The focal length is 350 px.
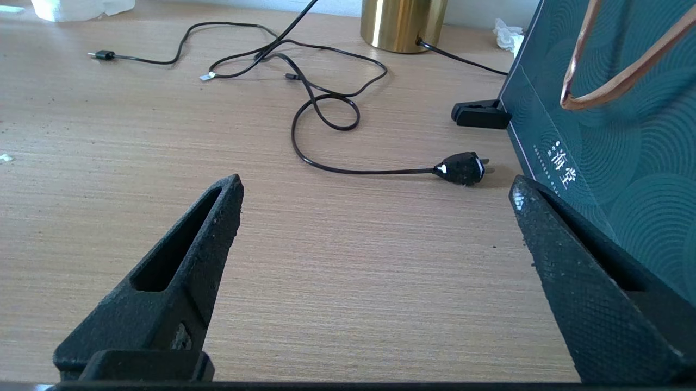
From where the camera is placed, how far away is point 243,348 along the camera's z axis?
223 mm

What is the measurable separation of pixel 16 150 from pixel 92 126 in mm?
64

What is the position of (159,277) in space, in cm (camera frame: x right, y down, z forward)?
(-4.2, 1.8, 7.7)

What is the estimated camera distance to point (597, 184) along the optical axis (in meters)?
0.259

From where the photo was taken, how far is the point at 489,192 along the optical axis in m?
0.333

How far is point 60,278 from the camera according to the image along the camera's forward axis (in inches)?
9.70

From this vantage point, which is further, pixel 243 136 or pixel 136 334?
pixel 243 136

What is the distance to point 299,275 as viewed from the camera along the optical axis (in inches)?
10.26

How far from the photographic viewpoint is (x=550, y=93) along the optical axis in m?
0.321

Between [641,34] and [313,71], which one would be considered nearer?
[641,34]

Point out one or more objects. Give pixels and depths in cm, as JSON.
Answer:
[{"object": "dark blue patterned box", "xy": [625, 136], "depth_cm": 23.6}, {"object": "bulky plug", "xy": [462, 168], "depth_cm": 32.1}]

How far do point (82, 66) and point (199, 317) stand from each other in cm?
49.0

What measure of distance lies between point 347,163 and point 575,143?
0.197m

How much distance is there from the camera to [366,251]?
279 mm

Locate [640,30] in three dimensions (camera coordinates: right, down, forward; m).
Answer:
(0.191, -0.109, 0.228)

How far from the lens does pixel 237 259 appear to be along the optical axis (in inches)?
10.44

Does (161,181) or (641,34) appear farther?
(161,181)

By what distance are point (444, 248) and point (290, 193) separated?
0.141 m
